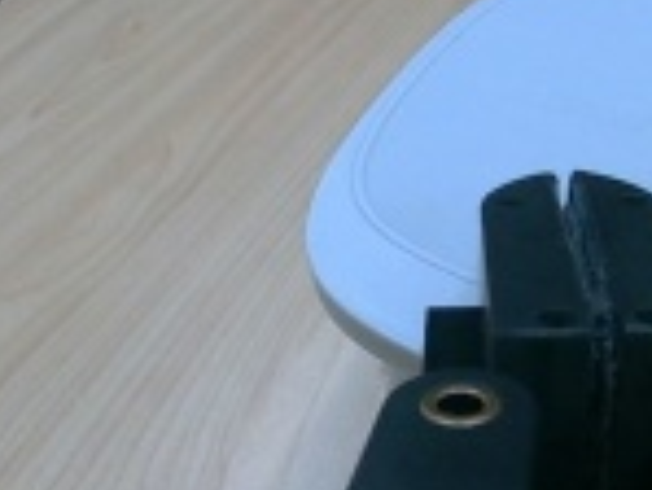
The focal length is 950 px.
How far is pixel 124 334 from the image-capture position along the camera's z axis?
11.32 inches

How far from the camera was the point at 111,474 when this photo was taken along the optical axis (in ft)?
0.83

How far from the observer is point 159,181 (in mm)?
335

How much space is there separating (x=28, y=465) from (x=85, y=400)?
22 millimetres

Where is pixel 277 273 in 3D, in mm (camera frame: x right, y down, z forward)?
(-13, 9, 292)

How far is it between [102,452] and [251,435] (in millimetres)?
39

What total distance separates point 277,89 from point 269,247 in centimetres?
8.3

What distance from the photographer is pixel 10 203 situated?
342mm

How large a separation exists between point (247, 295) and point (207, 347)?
21mm

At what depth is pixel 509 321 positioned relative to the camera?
0.09 m

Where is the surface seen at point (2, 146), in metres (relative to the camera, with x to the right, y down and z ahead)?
(-0.113, -0.035, 0.366)

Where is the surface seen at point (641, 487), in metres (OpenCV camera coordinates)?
(0.029, 0.022, 0.083)

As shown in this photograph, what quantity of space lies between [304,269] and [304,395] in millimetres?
47

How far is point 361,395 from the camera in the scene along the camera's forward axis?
0.830ft

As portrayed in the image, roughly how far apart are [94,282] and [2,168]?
0.08m

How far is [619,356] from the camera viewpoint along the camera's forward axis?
81 millimetres

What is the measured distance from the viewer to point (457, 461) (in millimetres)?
70

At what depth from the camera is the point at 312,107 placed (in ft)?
1.15
